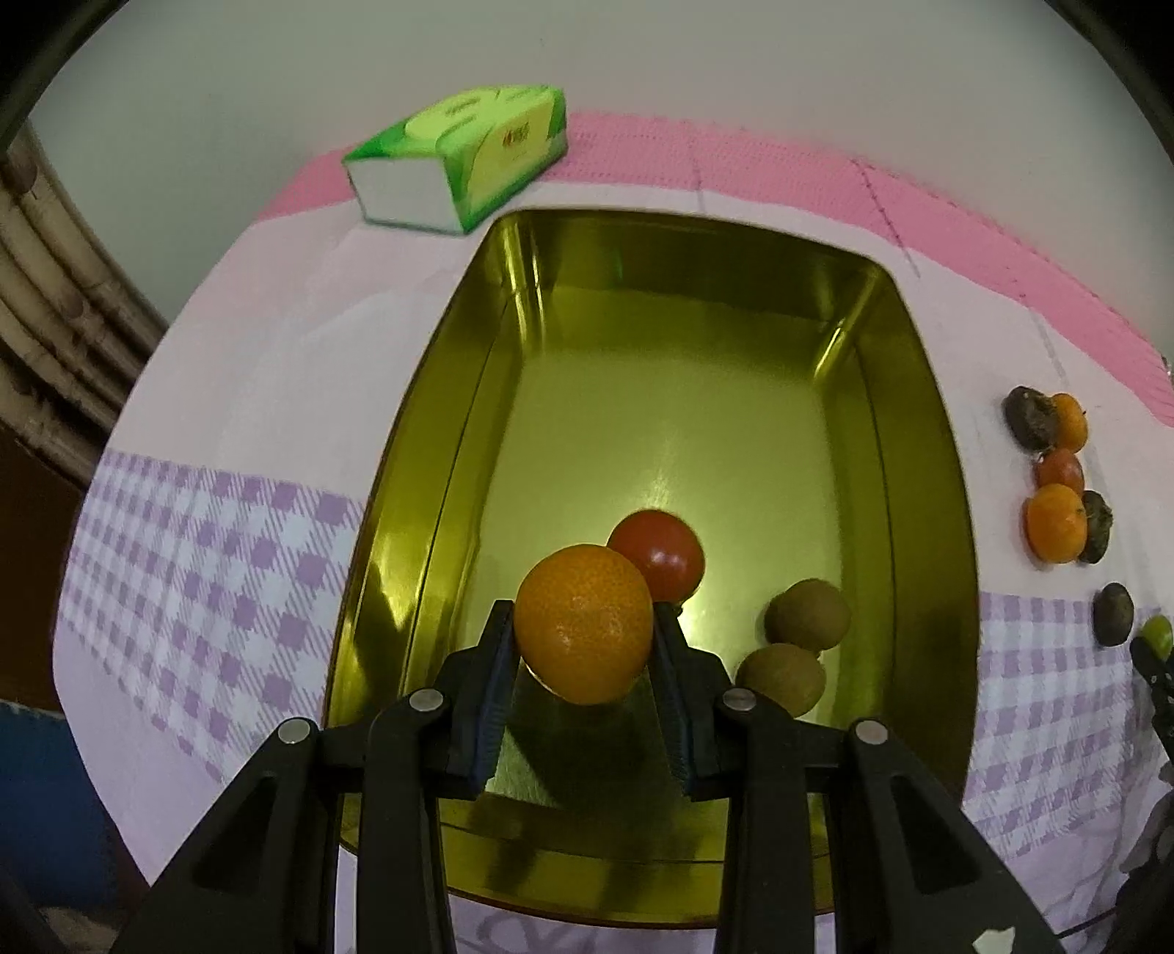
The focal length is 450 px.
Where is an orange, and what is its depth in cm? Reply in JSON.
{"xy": [583, 633], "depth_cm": 10.1}
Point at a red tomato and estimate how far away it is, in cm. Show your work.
Pixel: (658, 555)
Opposite edges: (631, 514), (694, 592)
Size in the image = √((694 - 631)² + (592 - 514)²) = 100 px
Physical size ≈ 3.0 cm
Depth = focal length · physical size / size in the image = 450 · 3.0 / 100 = 13.5 cm
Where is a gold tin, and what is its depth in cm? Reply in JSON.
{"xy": [931, 470], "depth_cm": 12.3}
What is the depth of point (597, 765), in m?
0.127
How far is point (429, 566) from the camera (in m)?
0.152
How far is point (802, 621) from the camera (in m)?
0.125
